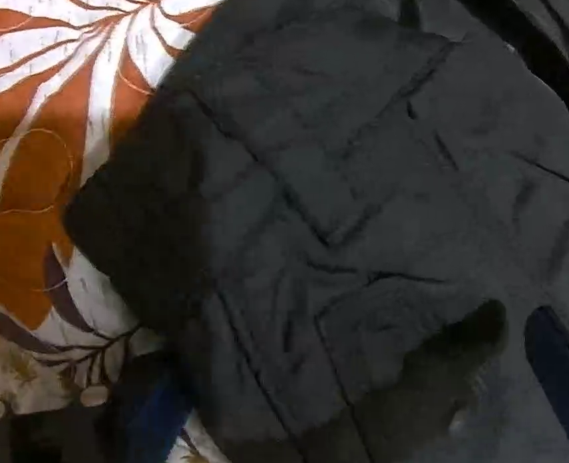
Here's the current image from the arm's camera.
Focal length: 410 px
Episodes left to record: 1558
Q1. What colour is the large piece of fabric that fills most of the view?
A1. The large piece of fabric is dark grey, close to black.

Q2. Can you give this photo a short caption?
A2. Creased dark cloth on a floral-patterned fabric

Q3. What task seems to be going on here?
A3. It looks like a piece of dark cloth is being handled, perhaps folded or straightened out.

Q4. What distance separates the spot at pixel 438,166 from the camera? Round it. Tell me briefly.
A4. 12 cm, roughly.

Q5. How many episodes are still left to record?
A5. There are 1558 episodes left to record.

